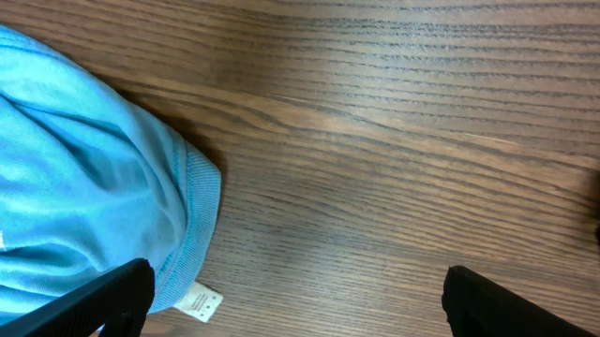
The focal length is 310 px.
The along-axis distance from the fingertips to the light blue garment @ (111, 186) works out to 2.9 in.
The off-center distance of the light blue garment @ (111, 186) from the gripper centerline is 4.0 in left.
